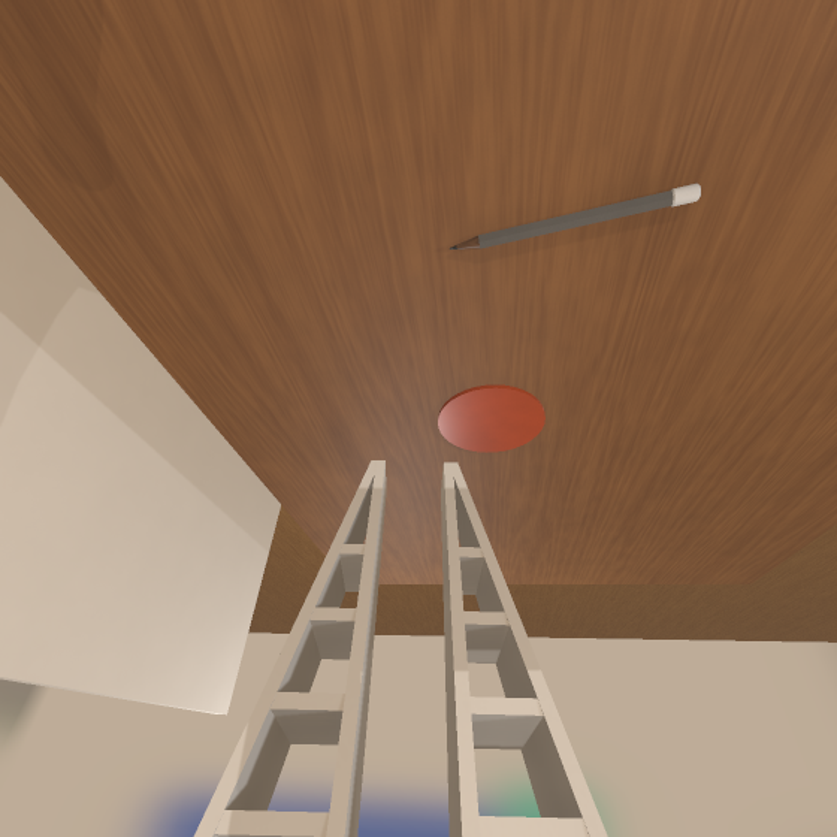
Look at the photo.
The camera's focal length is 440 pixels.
Tell me the along-axis distance from the gripper's tips to the coaster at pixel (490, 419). Report lengths in cm.

23.8

Am I closer to the spot at pixel (795, 375) or to the pencil?

pencil

whats the distance gripper tips -> the spot at pixel (65, 82)
Report lengths in cm.

27.2

Could you work out how far sideways the hand needs to shift to line up with the coaster in cm? Positive means right.

+6.5

Approach-axis distance from fingertips to the spot at pixel (564, 192), please. Report lengths in cm.

19.9

